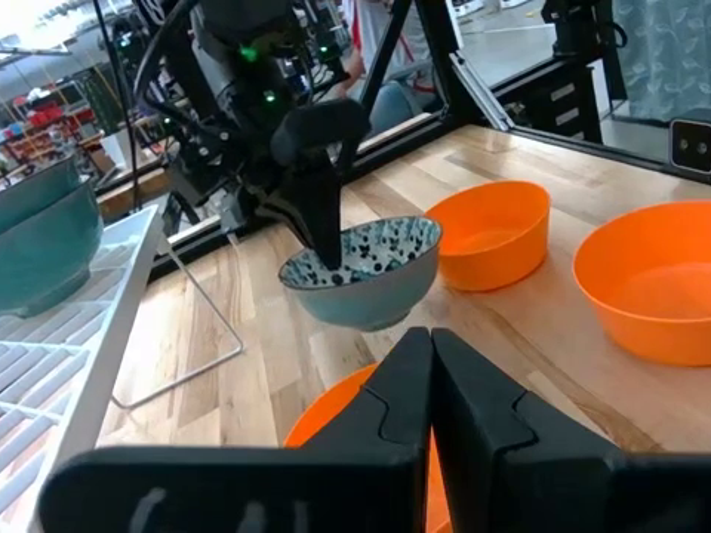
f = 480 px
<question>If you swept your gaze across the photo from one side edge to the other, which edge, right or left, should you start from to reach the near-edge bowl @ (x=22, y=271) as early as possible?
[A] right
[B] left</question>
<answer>[B] left</answer>
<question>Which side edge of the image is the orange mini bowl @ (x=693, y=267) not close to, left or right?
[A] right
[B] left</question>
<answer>[B] left</answer>
